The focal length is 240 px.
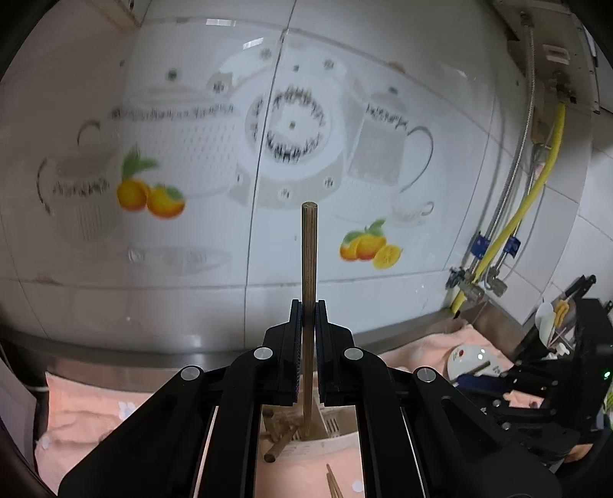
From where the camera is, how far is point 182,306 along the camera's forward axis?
0.222 meters

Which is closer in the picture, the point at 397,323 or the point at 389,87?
the point at 389,87

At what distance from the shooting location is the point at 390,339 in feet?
1.195

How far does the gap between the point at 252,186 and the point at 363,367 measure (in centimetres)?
16.5

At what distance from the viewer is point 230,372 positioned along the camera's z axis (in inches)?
2.66

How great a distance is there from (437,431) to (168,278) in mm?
236

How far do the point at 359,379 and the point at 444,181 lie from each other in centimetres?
28.7

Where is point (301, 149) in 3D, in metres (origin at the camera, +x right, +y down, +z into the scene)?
(-0.006, -0.084, 0.189)

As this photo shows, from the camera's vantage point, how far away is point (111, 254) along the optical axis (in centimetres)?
16.6

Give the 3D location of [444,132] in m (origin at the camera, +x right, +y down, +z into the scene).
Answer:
(0.166, -0.140, 0.229)

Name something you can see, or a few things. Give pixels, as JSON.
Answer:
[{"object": "brown wooden chopstick", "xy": [308, 268]}]

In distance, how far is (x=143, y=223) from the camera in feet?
0.550

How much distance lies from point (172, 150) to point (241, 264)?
12.5 centimetres

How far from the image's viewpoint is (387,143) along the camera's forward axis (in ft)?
0.697

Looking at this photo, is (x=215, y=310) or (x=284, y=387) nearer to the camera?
(x=284, y=387)

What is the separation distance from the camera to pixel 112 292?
0.596 ft

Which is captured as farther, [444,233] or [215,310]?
[444,233]

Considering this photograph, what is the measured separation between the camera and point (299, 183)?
8.04 inches
